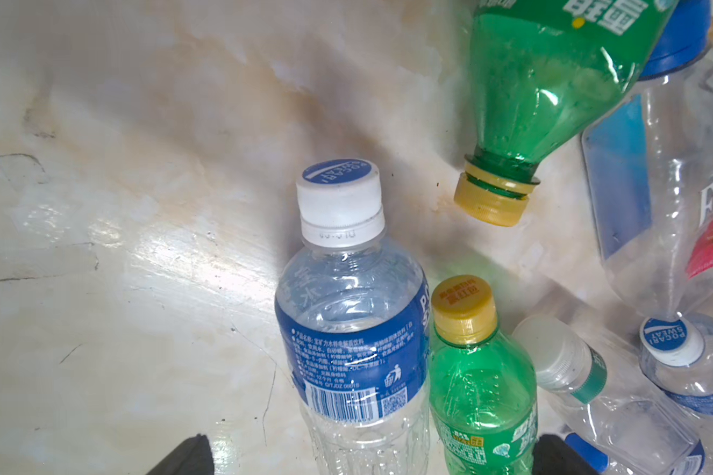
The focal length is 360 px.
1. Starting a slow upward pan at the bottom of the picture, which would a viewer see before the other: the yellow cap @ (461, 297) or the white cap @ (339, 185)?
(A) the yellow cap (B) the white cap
A
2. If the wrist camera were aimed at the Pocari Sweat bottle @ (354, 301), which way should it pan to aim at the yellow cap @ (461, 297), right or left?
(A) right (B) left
A
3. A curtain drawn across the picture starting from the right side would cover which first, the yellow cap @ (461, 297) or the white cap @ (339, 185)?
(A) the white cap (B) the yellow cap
B
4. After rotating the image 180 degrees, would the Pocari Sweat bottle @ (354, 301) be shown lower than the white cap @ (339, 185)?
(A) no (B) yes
A
